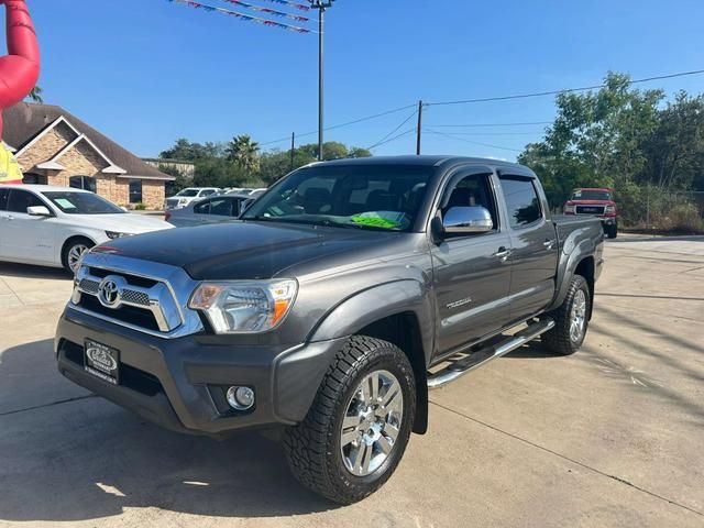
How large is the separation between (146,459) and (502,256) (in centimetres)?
277

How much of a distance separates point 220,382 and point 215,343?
175 mm

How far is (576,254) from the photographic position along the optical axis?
5281 millimetres

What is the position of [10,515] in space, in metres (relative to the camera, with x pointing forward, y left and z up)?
(2.65, 1.68, -1.24)

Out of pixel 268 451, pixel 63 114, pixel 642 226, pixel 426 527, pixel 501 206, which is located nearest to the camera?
pixel 426 527

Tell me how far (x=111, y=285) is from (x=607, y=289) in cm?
886

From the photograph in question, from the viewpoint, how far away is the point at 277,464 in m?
3.26

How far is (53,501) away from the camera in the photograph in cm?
278

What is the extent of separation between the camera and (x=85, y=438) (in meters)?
3.46

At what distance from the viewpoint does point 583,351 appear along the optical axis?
576 cm

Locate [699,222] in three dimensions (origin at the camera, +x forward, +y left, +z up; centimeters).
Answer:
(2614, -1689, 201)

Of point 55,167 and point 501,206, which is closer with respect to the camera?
point 501,206

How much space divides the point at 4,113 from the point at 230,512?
3782 centimetres

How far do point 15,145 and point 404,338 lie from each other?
33591 millimetres

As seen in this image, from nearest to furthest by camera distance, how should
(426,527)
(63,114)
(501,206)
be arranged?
(426,527) < (501,206) < (63,114)

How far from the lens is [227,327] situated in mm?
2480

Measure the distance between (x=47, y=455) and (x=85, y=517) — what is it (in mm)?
766

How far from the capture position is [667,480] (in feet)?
10.4

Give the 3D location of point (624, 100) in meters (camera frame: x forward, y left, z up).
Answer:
(39.47, -20.00, 12.00)

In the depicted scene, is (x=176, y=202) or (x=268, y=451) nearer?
(x=268, y=451)

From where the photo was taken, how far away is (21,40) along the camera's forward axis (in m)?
15.7

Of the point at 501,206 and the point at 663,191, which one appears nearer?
the point at 501,206

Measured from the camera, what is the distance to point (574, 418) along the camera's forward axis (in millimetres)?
4008
